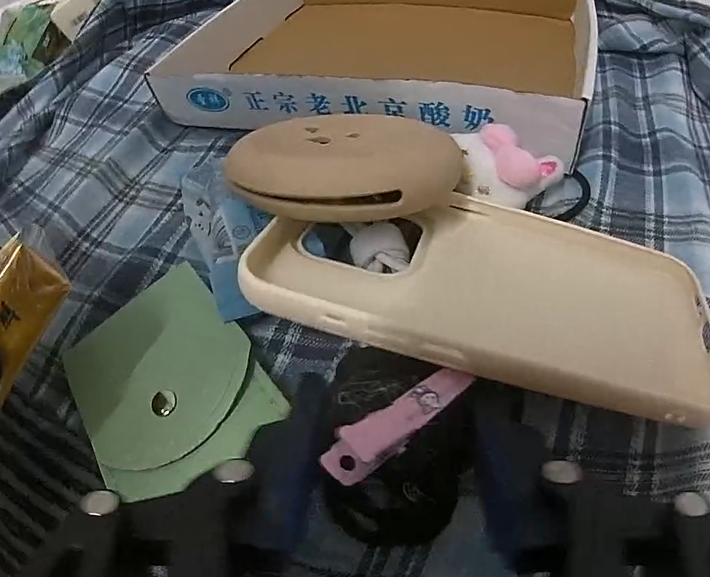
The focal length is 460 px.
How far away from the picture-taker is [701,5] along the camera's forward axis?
226mm

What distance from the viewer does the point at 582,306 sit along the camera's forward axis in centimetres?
12.1

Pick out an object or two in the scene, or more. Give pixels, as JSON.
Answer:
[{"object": "cardboard box", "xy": [363, 106]}]

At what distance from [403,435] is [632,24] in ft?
1.035

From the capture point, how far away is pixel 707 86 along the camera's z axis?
191mm

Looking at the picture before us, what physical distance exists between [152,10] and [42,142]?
7.08 inches

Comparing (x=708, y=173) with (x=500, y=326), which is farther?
(x=708, y=173)

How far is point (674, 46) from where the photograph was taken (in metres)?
0.216

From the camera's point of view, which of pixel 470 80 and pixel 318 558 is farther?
pixel 470 80

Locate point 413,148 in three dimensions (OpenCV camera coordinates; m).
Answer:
(0.018, -0.043, 0.135)

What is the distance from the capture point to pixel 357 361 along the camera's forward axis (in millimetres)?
117

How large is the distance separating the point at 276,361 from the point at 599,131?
183 mm

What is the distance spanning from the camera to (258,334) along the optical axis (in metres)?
0.157

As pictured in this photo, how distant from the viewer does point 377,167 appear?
0.127m

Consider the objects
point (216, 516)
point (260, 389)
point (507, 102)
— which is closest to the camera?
point (216, 516)

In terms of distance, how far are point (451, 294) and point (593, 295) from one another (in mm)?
45

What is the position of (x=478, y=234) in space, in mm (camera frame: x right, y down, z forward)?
(40, -17, 142)

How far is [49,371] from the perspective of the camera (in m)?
0.165
